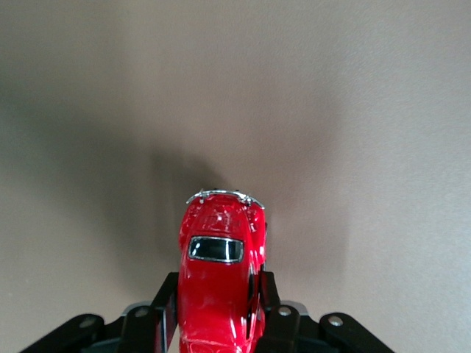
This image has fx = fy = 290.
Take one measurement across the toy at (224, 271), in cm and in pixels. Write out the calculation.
Actual size ≈ 3.9 cm
Opposite edges: (180, 271), (260, 272)
Size in the image = √((260 - 180)² + (272 - 271)²) = 80 px
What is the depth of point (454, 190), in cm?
13.0
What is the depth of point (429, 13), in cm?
11.7
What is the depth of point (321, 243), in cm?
15.0
